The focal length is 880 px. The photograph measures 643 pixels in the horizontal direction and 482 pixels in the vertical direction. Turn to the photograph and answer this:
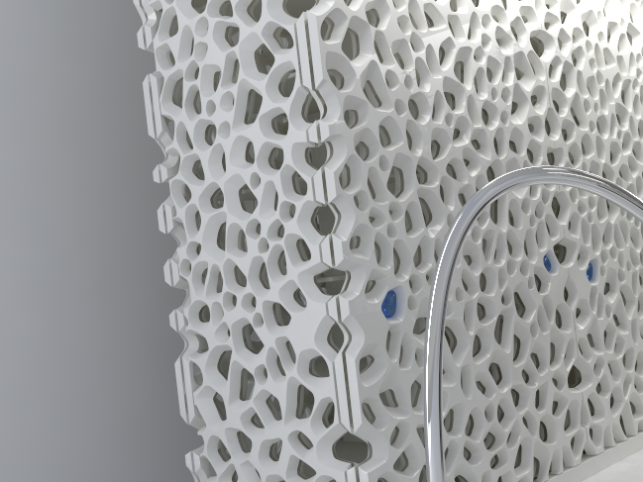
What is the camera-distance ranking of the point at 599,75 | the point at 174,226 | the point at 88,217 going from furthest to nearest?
1. the point at 599,75
2. the point at 88,217
3. the point at 174,226

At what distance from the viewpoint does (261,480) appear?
438 cm

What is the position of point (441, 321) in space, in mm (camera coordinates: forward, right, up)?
(2742, 374, -251)

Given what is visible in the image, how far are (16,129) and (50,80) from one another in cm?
41

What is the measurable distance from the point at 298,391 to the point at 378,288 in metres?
0.65

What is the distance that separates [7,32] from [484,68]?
2794 mm

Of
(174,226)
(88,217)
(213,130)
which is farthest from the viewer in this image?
(88,217)

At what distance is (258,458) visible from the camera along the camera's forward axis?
166 inches

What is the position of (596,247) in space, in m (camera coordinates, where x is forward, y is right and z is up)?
(5.63, 1.75, -0.05)

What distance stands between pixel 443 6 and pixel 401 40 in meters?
0.44

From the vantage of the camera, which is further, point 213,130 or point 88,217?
point 88,217

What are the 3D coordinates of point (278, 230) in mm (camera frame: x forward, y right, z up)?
(4206, -204, 51)

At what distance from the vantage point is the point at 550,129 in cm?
548

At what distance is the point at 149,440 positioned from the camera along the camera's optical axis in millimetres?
5639

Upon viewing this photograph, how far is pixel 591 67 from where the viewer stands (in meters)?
5.84

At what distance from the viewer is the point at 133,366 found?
5.61 metres

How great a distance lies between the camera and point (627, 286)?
231 inches

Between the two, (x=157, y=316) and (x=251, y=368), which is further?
(x=157, y=316)

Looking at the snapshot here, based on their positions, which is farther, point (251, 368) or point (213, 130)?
point (213, 130)

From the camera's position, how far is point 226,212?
427cm

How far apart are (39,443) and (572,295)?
330 centimetres

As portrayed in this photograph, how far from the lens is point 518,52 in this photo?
5.10m

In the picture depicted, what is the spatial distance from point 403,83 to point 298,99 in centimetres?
59
